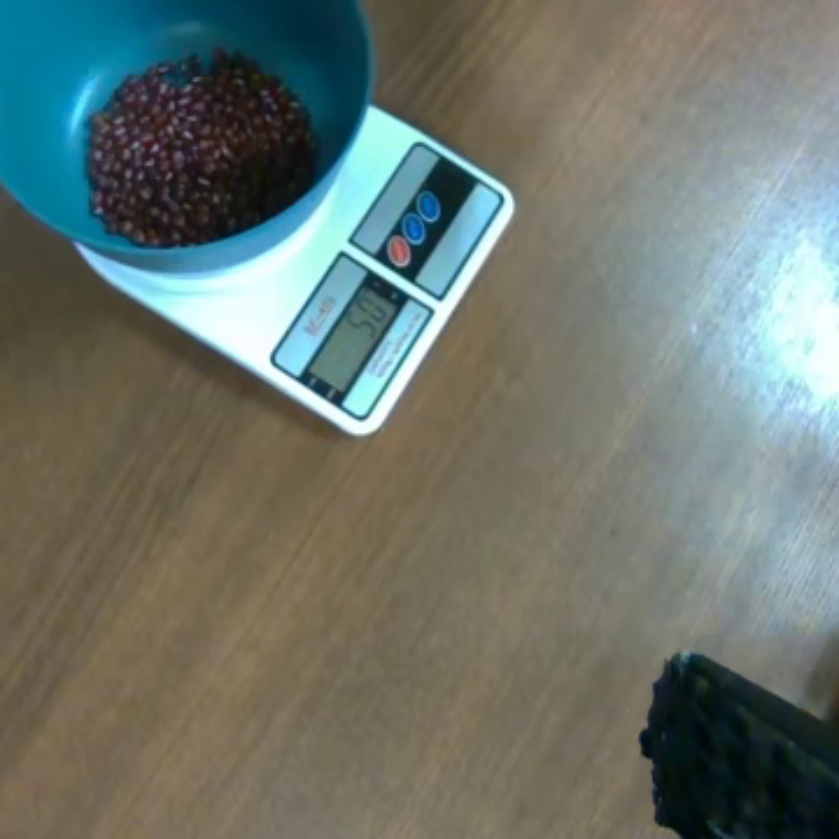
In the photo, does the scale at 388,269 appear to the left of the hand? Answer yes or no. No
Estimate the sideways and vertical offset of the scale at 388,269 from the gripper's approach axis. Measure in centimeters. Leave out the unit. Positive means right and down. [3.7, 2.7]
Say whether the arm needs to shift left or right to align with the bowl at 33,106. left
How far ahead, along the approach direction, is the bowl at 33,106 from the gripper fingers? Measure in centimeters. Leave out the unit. 30.4
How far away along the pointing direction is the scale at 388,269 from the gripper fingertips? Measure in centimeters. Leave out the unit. 30.5
